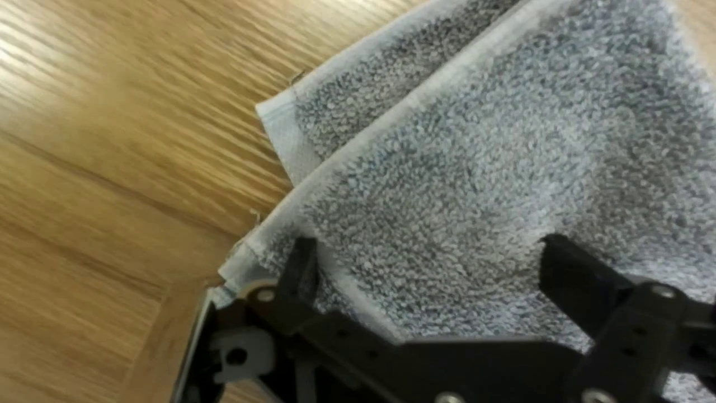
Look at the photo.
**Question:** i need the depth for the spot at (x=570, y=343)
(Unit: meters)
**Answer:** 0.164

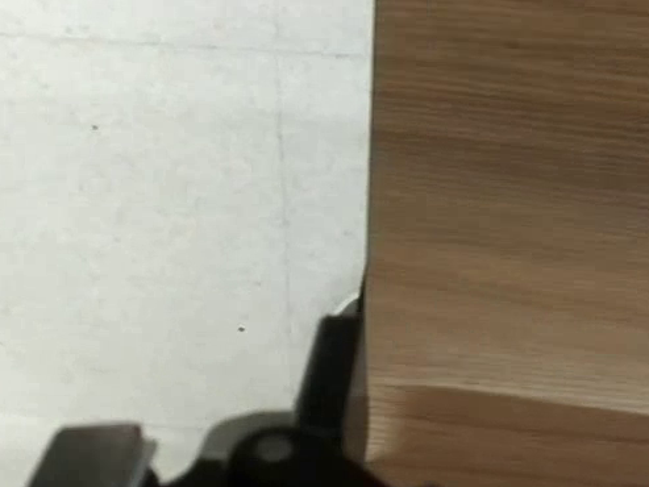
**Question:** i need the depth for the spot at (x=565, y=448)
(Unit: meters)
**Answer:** 0.581

